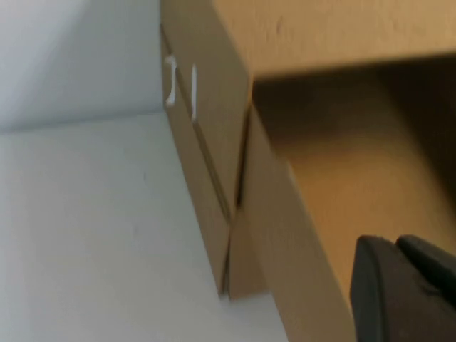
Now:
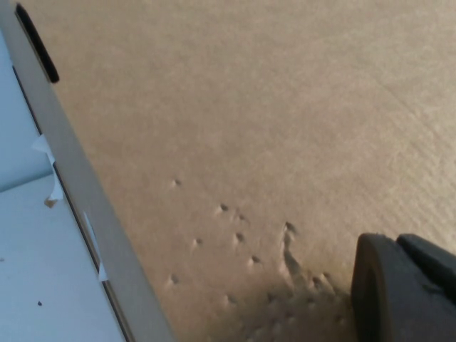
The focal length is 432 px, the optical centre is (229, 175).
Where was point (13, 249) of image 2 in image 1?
[138, 142]
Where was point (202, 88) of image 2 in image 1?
out of view
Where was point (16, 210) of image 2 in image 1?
[143, 122]
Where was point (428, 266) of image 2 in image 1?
on the gripper
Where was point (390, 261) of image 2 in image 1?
on the gripper
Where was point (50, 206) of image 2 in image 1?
[165, 123]
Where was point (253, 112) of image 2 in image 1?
out of view
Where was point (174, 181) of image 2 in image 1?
out of view
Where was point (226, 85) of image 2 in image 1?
out of view
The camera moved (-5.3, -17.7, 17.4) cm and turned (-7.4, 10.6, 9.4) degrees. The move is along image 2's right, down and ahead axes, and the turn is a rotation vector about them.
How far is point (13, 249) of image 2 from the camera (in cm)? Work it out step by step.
In image 1: (138, 142)
Lens distortion: small
Corrected for the turn = (138, 142) rotated by (7.4, -10.6, -9.4) degrees = (39, 105)
Shift in y = 105 − 249 = -144 px
Pixels from centre = 105 − 175 = -70 px
Depth = (focal length × move down − pixels from centre × move ahead) ÷ shift = (432 × (-17.7) − (-70) × 17.4) ÷ (-144) = (-7646.4 − (-1218)) ÷ (-144) = -6428.4 ÷ (-144) = 44.6 cm
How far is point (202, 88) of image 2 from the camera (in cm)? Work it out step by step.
In image 1: out of view, so can't triangulate
Depth ≈ 16.0 cm
